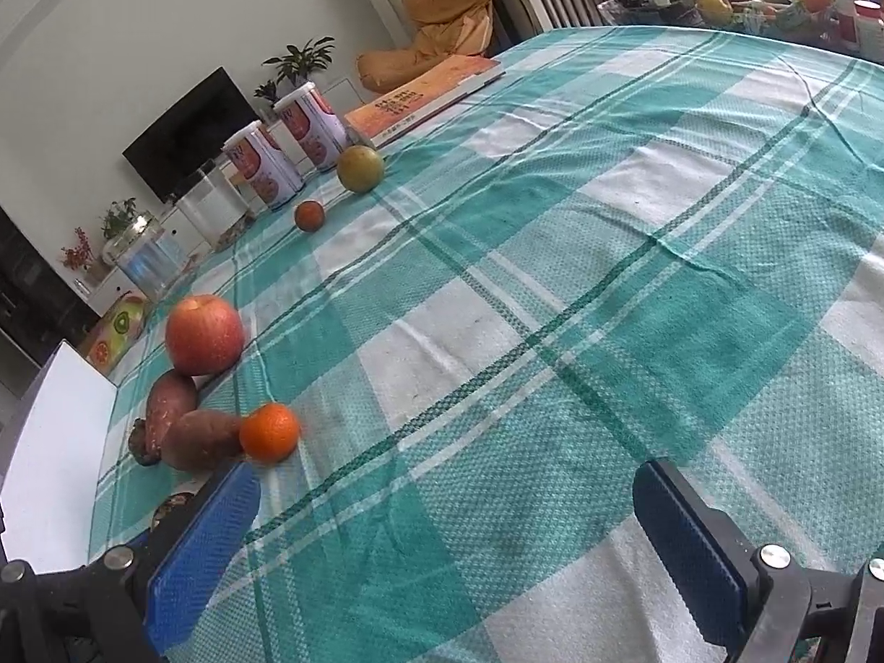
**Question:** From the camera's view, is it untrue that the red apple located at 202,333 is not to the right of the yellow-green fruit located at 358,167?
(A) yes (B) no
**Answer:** (B)

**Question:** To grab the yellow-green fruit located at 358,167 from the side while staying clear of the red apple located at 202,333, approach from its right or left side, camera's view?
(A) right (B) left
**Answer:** (A)

